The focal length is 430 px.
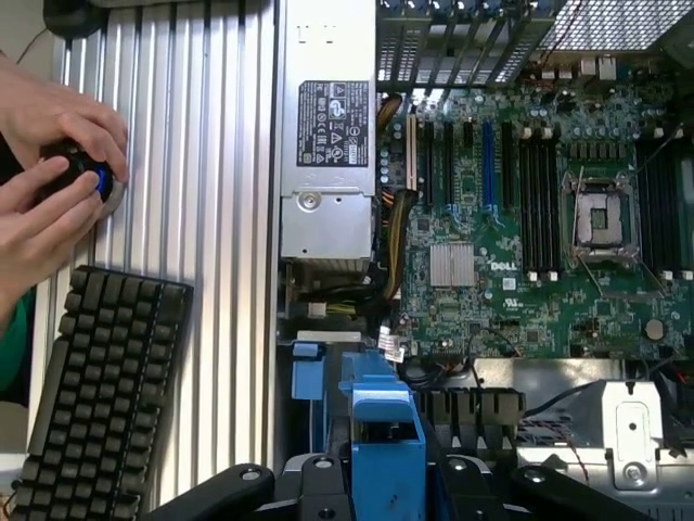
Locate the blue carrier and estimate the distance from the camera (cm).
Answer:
[381, 417], 11.0 cm

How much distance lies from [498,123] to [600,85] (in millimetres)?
108

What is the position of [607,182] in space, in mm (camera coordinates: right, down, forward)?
(270, -85, 436)

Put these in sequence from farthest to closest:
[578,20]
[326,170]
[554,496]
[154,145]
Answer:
[154,145], [578,20], [326,170], [554,496]

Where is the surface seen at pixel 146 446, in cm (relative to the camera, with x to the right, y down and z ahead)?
(-19.6, 17.8, 41.5)

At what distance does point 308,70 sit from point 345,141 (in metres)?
0.06

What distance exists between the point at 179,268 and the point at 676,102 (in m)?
0.56

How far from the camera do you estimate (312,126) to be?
29.9 centimetres

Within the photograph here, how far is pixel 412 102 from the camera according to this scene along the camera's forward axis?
0.45 meters

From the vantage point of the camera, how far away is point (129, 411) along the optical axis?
0.42m

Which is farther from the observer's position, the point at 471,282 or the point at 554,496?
the point at 471,282

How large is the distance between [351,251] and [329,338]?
2.44 inches

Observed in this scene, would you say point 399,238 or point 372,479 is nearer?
point 372,479

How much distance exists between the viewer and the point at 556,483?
91mm

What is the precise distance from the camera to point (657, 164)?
43.8 centimetres

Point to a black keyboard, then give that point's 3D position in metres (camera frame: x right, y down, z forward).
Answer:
(103, 392), at (-0.239, 0.125, 0.416)

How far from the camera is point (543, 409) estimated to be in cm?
39.1

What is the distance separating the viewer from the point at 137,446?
41.3cm

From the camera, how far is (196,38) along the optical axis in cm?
48.5
